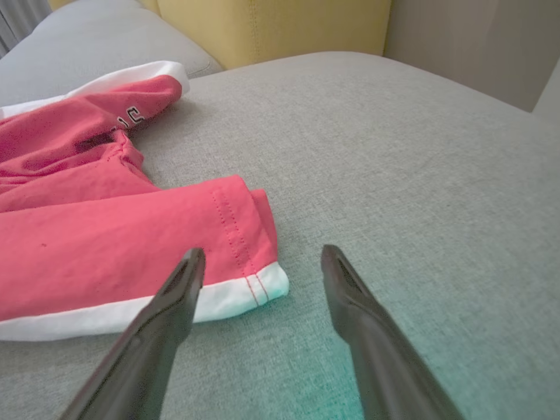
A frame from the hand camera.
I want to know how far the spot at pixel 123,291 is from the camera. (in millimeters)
About 117mm

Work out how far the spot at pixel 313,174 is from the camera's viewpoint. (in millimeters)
About 191mm

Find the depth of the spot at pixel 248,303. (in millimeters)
About 120mm

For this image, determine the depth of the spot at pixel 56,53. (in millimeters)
About 620mm

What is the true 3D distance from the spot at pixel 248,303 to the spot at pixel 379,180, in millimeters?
About 115mm

